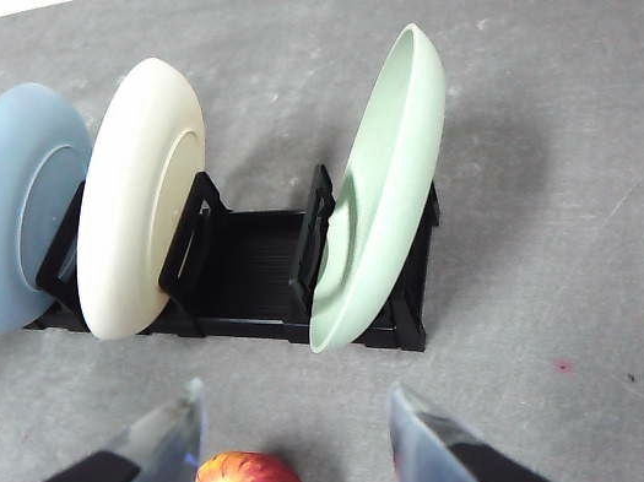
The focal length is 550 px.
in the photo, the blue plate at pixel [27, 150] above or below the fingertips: Above.
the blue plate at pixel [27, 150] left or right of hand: Left.
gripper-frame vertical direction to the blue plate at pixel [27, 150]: Up.
